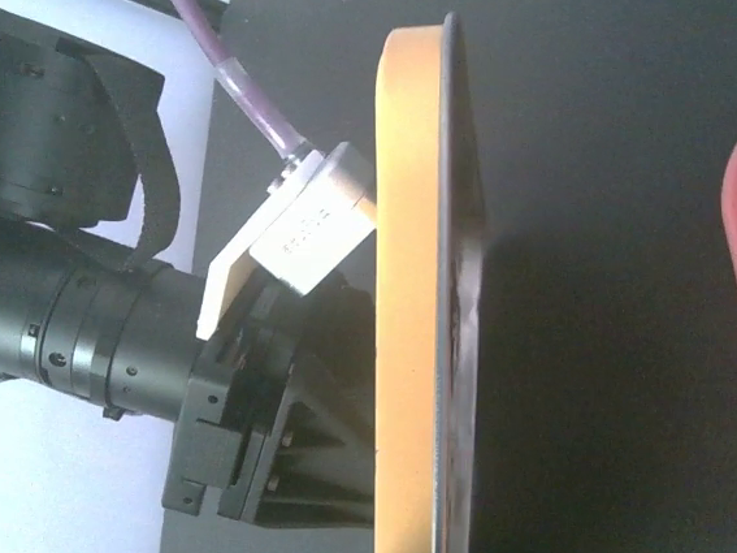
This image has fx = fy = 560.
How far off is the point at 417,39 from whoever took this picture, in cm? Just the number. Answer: 8.7
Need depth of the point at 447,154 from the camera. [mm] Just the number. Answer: 80
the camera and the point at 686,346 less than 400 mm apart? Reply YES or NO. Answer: YES
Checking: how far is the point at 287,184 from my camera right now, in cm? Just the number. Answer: 17.2
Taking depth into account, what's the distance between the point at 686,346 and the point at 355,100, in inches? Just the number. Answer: 10.3
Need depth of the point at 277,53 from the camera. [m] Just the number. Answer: 0.494
